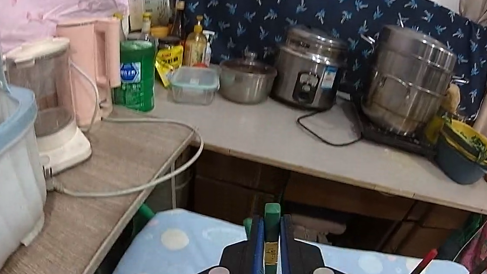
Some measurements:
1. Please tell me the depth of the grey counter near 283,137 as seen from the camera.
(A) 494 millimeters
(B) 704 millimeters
B
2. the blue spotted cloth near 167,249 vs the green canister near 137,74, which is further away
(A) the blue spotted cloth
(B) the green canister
B
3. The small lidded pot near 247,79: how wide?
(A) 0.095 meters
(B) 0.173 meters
B
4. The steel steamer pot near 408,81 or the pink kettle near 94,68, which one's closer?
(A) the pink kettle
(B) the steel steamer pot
A
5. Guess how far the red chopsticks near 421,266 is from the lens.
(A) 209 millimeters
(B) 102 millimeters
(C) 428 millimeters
A
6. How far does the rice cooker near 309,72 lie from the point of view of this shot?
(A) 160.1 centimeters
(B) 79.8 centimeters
B
